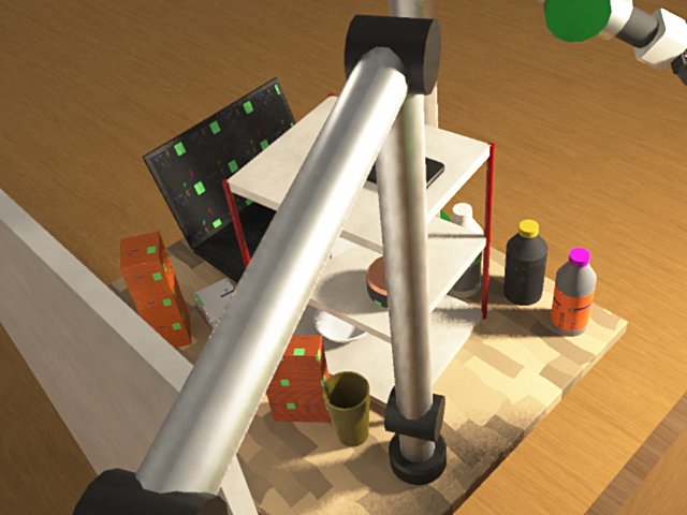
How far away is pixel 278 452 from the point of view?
44.15 inches

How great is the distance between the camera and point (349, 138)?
55.9cm

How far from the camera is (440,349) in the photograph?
3.970ft

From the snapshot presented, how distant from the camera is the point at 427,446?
102.6 centimetres

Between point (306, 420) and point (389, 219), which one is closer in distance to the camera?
point (389, 219)

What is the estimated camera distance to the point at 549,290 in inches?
51.10

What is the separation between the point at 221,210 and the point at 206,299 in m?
0.23

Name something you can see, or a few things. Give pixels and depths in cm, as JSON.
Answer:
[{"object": "cup", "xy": [347, 396], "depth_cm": 111.0}, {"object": "bottle", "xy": [525, 265], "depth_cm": 121.2}, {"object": "box", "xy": [155, 288], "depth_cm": 118.7}]

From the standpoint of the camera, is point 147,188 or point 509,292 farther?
point 147,188

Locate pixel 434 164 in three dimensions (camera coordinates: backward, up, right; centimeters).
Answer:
(-99.3, 12.3, 12.0)

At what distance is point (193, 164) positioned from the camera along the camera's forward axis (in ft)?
4.68

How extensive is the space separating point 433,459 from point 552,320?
33.4 cm

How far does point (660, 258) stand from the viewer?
216.8 cm

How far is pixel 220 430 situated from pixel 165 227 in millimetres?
2122

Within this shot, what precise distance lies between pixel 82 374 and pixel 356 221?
0.37 meters

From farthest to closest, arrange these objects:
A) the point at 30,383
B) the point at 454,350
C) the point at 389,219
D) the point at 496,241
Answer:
1. the point at 496,241
2. the point at 30,383
3. the point at 454,350
4. the point at 389,219

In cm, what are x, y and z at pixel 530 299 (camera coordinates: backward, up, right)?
(-126.8, -7.2, 31.6)

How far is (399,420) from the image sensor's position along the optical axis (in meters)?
0.98
